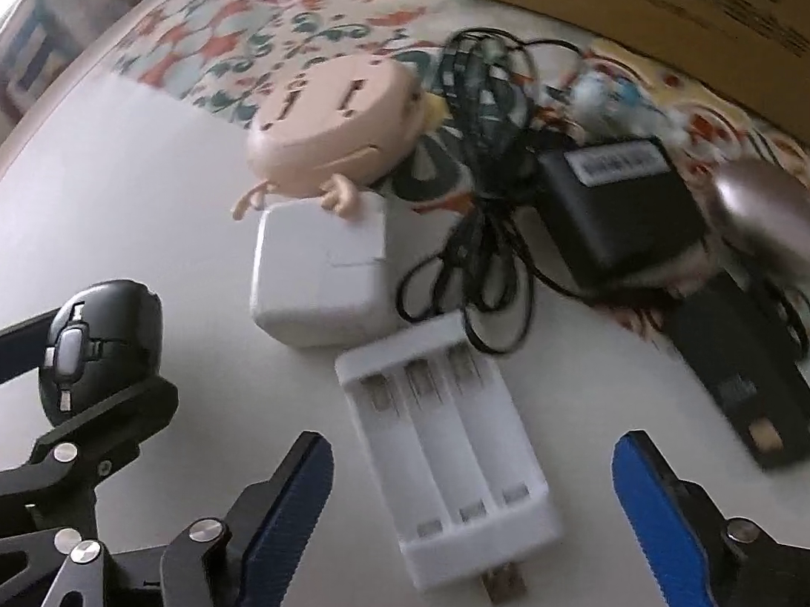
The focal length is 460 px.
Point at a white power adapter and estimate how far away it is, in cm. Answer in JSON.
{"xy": [320, 283], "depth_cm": 12.7}
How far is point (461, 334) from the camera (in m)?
0.135
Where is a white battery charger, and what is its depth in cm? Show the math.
Position in the image: (454, 458)
Edges: (378, 488), (526, 431)
Span in pixels = sqrt((526 - 378)^2 + (488 - 431)^2) = 159 px
Physical span: about 4.7 cm
Distance = focal length * physical span / span in pixels = 460 * 4.7 / 159 = 13.6 cm
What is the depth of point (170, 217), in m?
0.168
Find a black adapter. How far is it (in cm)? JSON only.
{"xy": [621, 209], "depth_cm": 13.3}
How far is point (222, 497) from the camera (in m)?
0.130
